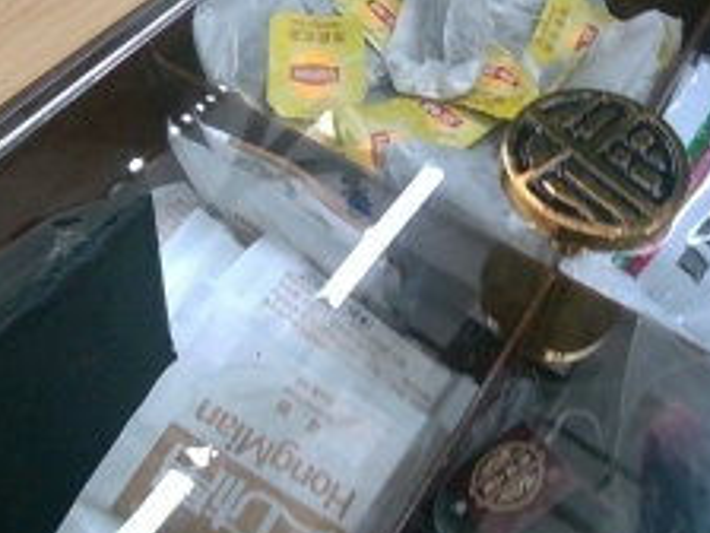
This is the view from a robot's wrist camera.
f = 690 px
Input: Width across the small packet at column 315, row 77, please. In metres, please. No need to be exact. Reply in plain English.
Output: A grasp on the small packet at column 315, row 77 requires a jaw opening of about 0.03 metres.
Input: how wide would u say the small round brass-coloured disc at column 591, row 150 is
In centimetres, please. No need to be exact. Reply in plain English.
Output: The breadth of the small round brass-coloured disc at column 591, row 150 is about 3 centimetres.
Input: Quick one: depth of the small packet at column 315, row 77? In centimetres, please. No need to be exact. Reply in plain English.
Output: The distance from the camera to the small packet at column 315, row 77 is 20 centimetres.
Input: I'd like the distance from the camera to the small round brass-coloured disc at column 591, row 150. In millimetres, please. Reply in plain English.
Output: Along the camera's viewing axis, the small round brass-coloured disc at column 591, row 150 is 121 millimetres out.
